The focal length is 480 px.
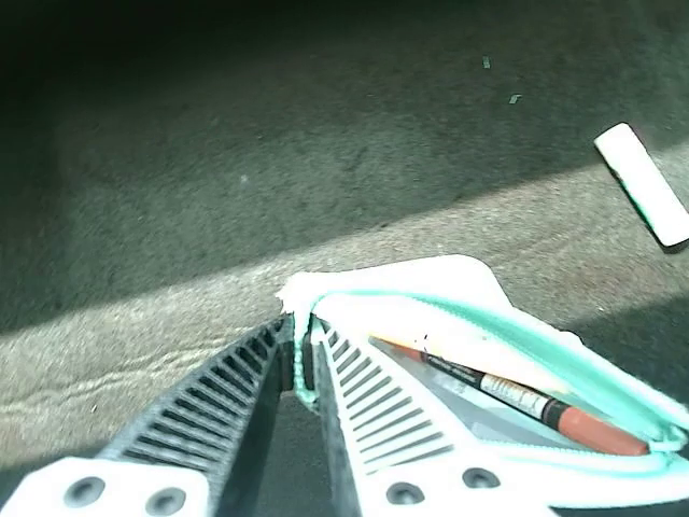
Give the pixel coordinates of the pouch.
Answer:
[431,282]

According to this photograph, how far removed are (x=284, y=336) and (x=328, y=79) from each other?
17.4cm

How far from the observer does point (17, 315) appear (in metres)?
0.28

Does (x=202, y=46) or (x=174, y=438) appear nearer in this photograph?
(x=174, y=438)

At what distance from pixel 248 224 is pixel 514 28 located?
171 mm

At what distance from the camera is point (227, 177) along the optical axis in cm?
26.4

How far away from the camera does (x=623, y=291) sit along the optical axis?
0.25 metres

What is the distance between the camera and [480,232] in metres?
0.26

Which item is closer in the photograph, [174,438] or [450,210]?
[174,438]

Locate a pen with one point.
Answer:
[506,397]

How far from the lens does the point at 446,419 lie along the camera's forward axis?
91 millimetres

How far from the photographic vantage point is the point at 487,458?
0.08 meters

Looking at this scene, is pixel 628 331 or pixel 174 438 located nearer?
pixel 174 438

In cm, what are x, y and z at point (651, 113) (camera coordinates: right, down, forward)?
(15.4, -7.7, 24.7)

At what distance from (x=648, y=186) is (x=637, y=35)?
0.252 feet

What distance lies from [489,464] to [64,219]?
0.882 feet

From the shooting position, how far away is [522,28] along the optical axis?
0.817ft

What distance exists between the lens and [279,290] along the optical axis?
265 mm

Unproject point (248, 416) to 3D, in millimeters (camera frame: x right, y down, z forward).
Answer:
(-19, 29, 95)
